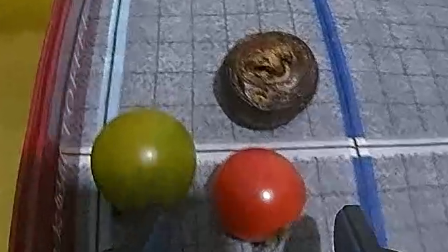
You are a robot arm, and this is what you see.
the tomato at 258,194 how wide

0.031 meters

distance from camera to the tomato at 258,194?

0.126 meters

